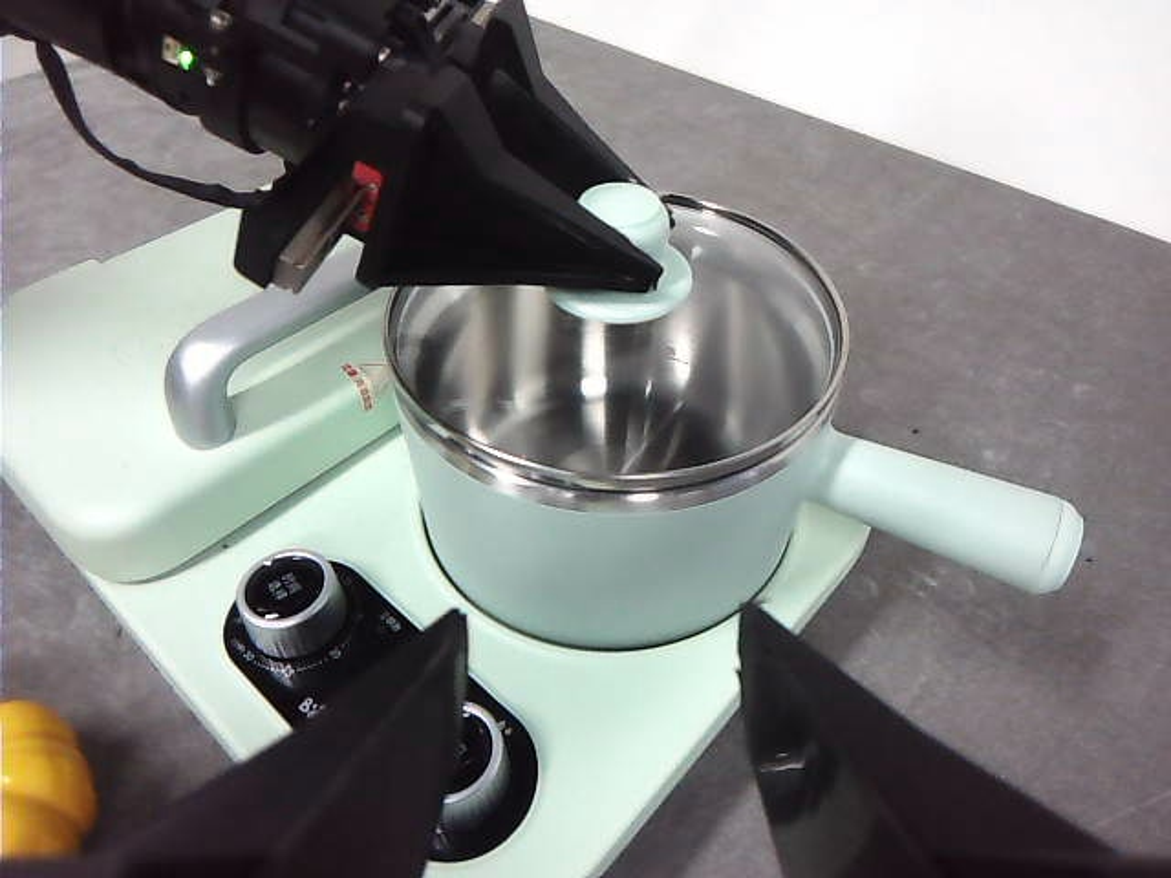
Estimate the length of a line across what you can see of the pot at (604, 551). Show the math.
Physical size ≈ 14.9 cm
Edge pixels: (701, 201), (755, 594)
Size in pixels = sqrt((755 - 701)^2 + (594 - 201)^2) = 397 px
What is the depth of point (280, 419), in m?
0.32
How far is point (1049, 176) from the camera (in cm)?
60.9
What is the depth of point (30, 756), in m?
0.27
